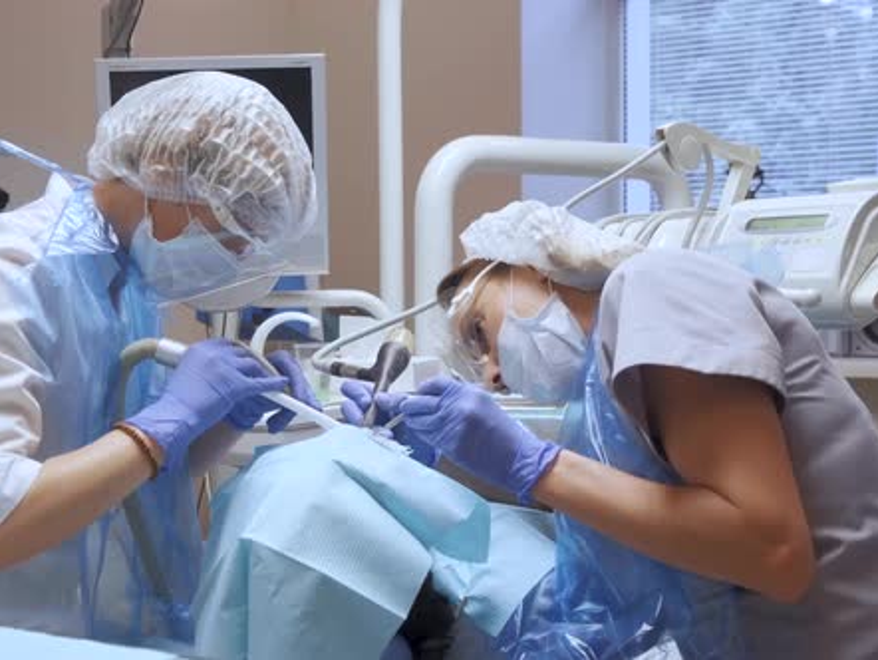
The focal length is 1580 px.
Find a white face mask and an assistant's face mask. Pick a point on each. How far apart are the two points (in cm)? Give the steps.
White face mask: pixel (183, 261), depth ≈ 195.7 cm
Assistant's face mask: pixel (541, 352), depth ≈ 192.2 cm
Difference across the image ≈ 45.2 cm
Depth difference = 195.7 - 192.2 = 3.5 cm
Total distance = √(difference across the image² + depth difference²) = √(45.2² + 3.5²) = 45.3 cm
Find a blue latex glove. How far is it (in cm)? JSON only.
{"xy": [203, 394], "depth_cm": 186.5}
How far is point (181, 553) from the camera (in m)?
2.025
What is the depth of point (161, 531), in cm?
199.6
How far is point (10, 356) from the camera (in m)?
1.778
